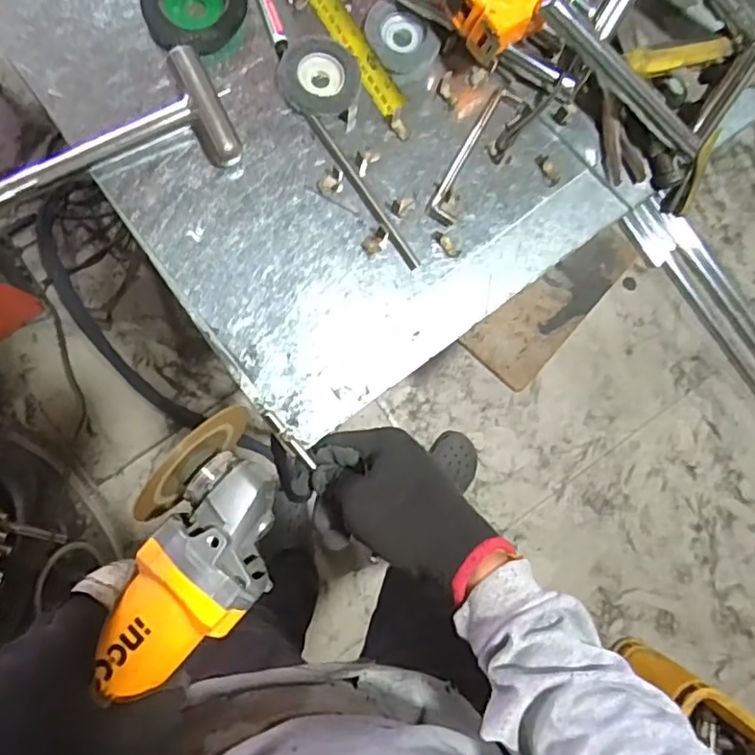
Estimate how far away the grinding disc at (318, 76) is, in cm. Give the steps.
Opposite edges: (276, 76), (360, 76)
Physical size: about 6.8 cm
Size in pixels = 360 - 276 = 84 px
Focal length: about 600 px
Depth = focal length * physical size / size in pixels = 600 * 6.8 / 84 = 48.6 cm
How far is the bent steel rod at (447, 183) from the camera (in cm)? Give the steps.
Opposite edges: (513, 92), (434, 221)
Physical size: about 12.3 cm
Size in pixels = sqrt((513 - 434)^2 + (221 - 92)^2) = 151 px
Depth = focal length * physical size / size in pixels = 600 * 12.3 / 151 = 48.9 cm
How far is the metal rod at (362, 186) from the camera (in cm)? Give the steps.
Opposite edges: (307, 116), (417, 268)
Physical size: about 15.1 cm
Size in pixels = sqrt((417 - 307)^2 + (268 - 116)^2) = 188 px
Depth = focal length * physical size / size in pixels = 600 * 15.1 / 188 = 48.2 cm
